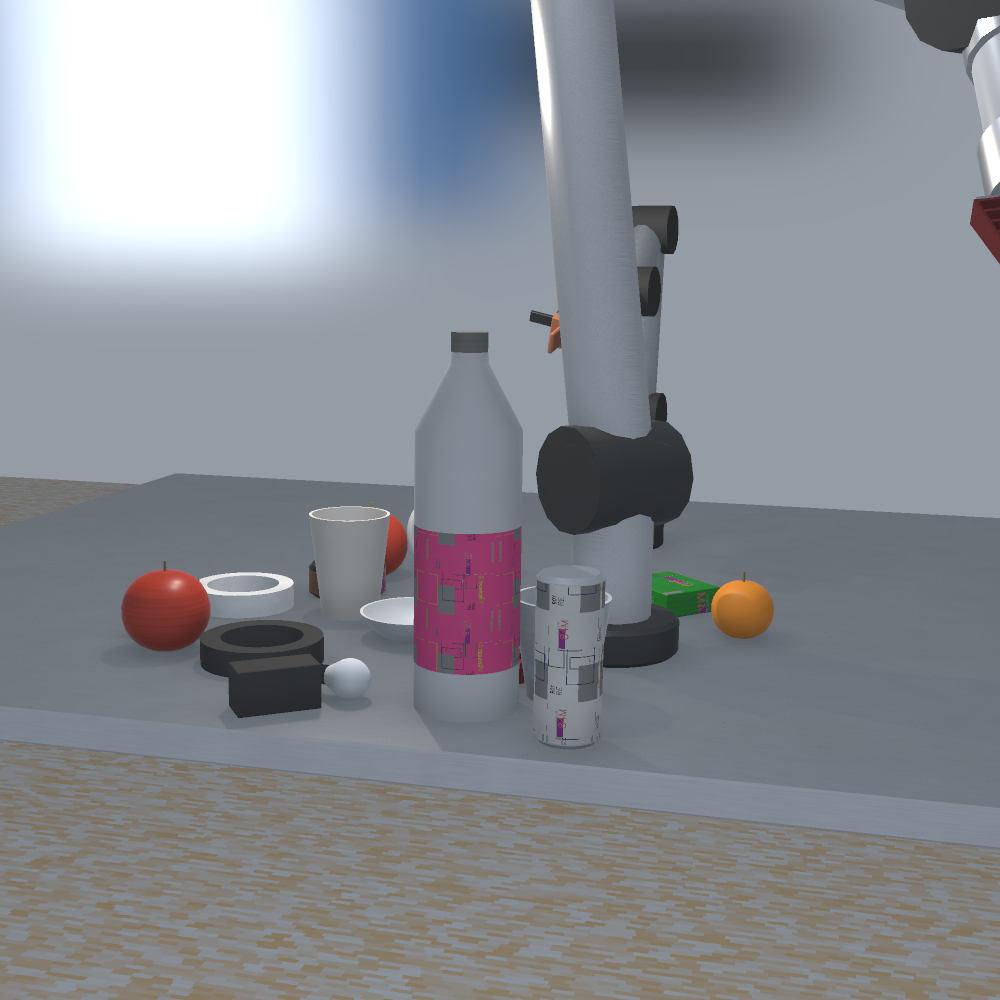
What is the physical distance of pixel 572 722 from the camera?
1029 mm

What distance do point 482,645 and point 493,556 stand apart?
0.238 feet

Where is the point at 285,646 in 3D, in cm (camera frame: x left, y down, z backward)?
(19.2, 13.1, -121.7)

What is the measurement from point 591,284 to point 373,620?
1.240 feet

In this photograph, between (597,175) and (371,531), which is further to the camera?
(371,531)

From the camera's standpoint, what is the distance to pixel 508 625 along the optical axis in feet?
3.599

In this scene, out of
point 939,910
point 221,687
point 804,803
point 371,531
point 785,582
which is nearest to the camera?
point 804,803

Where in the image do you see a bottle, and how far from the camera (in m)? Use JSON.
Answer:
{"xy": [467, 543], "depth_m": 1.069}

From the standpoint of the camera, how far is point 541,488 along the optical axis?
1.285 metres

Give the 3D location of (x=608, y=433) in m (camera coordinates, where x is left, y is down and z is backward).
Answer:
(-0.099, -0.061, -1.240)

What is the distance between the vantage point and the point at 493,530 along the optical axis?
42.22 inches

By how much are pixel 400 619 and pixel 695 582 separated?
330mm

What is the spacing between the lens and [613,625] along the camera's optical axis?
126.0cm

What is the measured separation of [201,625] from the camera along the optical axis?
1269 millimetres

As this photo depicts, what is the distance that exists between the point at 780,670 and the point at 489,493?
360mm

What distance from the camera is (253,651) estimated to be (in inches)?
47.24

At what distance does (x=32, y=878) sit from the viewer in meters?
2.343
